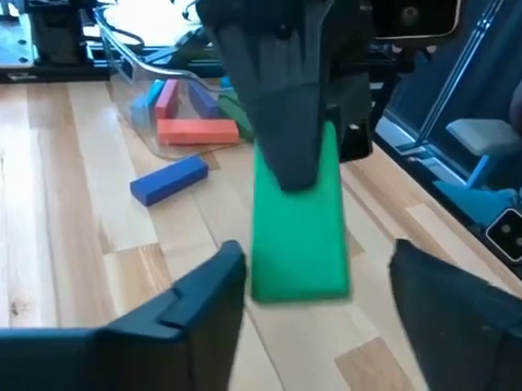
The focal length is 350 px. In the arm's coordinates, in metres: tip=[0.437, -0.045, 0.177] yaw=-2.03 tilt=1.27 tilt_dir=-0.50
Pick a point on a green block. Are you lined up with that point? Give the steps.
Green block: pixel (299, 272)
Spot straight below the gripper: (317, 260)
Error right in the picture ≈ -0.006 m
Error up in the picture ≈ -0.006 m
Picture right, in the arm's axes = (cos(yaw), sin(yaw)) = (cos(-2.03), sin(-2.03)) = (-0.443, -0.896)
Picture up, in the arm's axes = (-sin(yaw), cos(yaw)) = (0.896, -0.443)
Move = error right * picture right + error up * picture up = -0.006 * (-0.443, -0.896) + (-0.006) * (0.896, -0.443) = (-0.003, 0.008) m
Goal = tip + move = (0.437, -0.045) + (-0.003, 0.008) = (0.434, -0.037) m
Distance to move = sqrt((-0.003)^2 + 0.008^2) = 0.009 m
Lined up (within 0.02 m)? 0.009 < 0.02, so yes
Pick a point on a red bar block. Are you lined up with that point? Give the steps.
Red bar block: pixel (180, 131)
Spot straight below the gripper: (317, 260)
Error right in the picture ≈ -0.115 m
Error up in the picture ≈ 0.283 m
Picture right, in the arm's axes = (cos(yaw), sin(yaw)) = (cos(-2.03), sin(-2.03)) = (-0.443, -0.896)
Picture up, in the arm's axes = (-sin(yaw), cos(yaw)) = (0.896, -0.443)
Move = error right * picture right + error up * picture up = -0.115 * (-0.443, -0.896) + 0.283 * (0.896, -0.443) = (0.305, -0.022) m
Goal = tip + move = (0.437, -0.045) + (0.305, -0.022) = (0.742, -0.067) m
Distance to move = sqrt(0.305^2 + (-0.022)^2) = 0.306 m
Lined up (within 0.02 m)? 0.306 >= 0.02, so no
